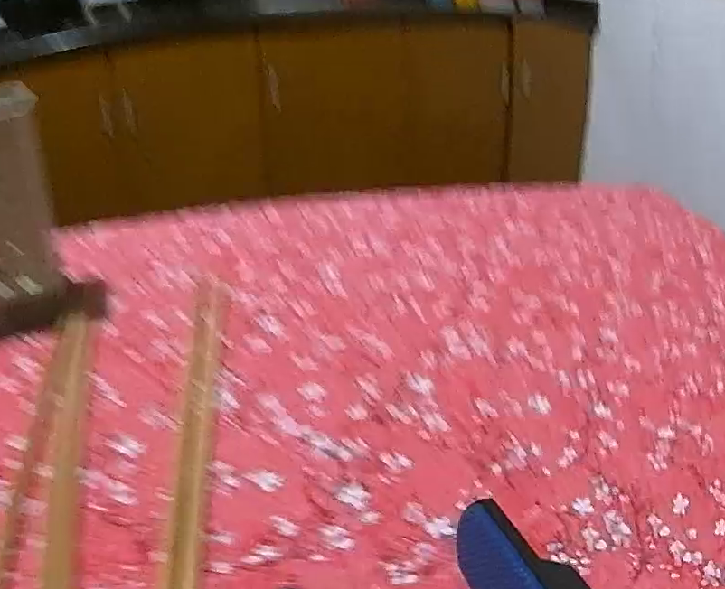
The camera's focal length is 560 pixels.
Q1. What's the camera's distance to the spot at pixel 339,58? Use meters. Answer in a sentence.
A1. The camera is separated from the spot at pixel 339,58 by 1.409 meters.

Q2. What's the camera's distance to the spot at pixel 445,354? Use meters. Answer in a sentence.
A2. The camera is separated from the spot at pixel 445,354 by 0.314 meters.

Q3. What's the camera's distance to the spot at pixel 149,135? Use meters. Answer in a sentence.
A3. The camera is separated from the spot at pixel 149,135 by 1.307 meters.

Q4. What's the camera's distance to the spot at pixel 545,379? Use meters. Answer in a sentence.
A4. The camera is separated from the spot at pixel 545,379 by 0.299 meters.

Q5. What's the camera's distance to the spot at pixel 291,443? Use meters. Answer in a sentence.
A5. The camera is separated from the spot at pixel 291,443 by 0.248 meters.

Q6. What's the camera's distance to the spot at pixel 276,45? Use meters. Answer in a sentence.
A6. The camera is separated from the spot at pixel 276,45 by 1.326 meters.

